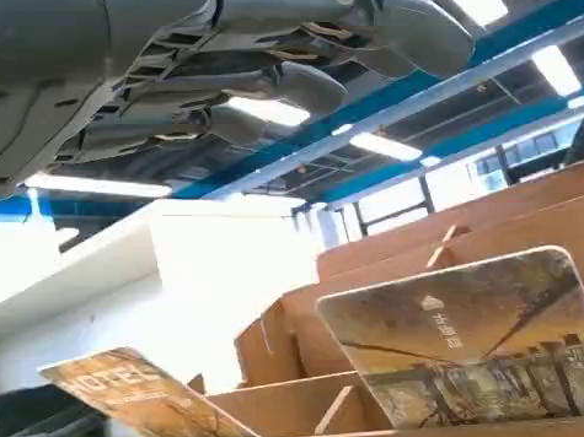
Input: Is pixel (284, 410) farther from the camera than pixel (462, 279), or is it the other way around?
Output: Pixel (284, 410).
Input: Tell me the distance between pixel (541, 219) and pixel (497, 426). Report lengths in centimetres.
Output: 12.3 cm.
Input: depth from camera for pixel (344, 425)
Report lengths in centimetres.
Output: 14.4 cm.
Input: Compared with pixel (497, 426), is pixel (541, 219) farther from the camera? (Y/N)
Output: Y.
